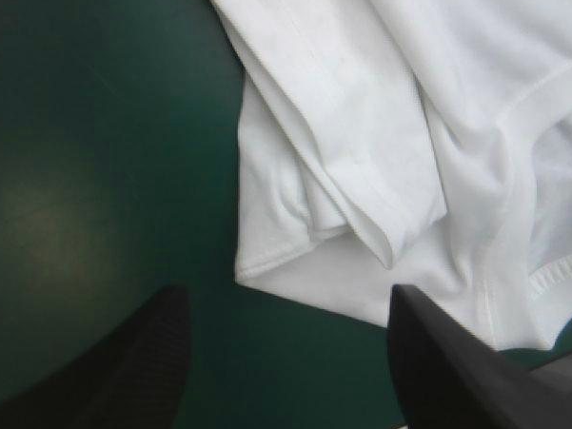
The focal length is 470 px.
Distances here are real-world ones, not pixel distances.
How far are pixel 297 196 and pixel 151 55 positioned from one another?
8.7 centimetres

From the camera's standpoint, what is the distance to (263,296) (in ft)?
0.743

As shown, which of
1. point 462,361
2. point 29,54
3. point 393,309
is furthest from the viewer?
point 29,54

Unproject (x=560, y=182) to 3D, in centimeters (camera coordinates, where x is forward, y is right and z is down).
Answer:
(23.0, 13.3, -1.6)

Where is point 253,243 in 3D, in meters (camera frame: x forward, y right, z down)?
(0.204, -0.014, 0.012)

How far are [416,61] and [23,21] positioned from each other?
0.164 m

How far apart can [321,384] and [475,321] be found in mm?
83

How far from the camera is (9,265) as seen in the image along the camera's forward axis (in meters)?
0.211

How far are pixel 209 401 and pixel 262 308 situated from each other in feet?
0.172

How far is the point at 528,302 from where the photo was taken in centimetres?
23.7

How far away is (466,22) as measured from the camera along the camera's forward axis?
0.686ft

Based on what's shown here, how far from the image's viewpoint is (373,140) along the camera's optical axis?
0.205 metres

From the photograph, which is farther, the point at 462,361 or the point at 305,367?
the point at 305,367

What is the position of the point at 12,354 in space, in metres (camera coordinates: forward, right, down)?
(0.219, -0.124, 0.063)

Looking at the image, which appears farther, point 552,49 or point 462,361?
point 552,49

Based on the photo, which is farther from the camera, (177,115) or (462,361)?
(177,115)

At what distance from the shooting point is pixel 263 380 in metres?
0.235

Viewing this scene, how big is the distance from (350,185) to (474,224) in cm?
6.8

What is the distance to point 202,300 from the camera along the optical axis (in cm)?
22.3

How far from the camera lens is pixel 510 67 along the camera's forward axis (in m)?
0.215

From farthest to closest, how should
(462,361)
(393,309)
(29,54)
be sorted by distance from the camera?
1. (29,54)
2. (393,309)
3. (462,361)

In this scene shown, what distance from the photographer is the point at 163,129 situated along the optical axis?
20.7 cm

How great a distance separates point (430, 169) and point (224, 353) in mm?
130
